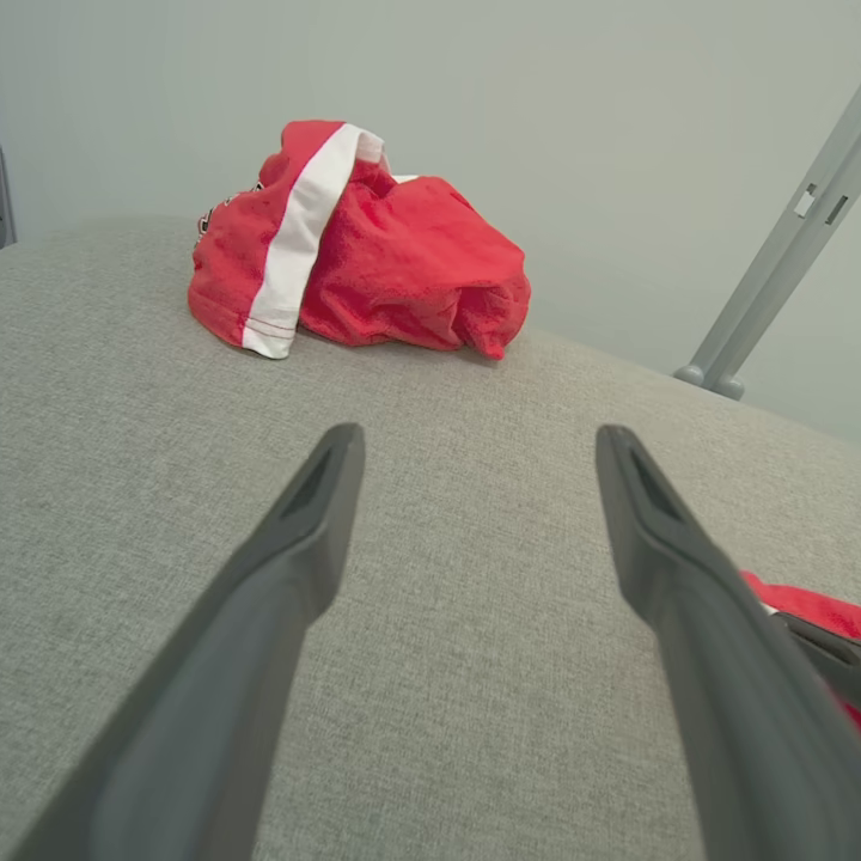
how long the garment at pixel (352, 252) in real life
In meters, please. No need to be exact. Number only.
0.18
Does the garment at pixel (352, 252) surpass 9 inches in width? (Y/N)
N
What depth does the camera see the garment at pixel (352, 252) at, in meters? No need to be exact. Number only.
0.32
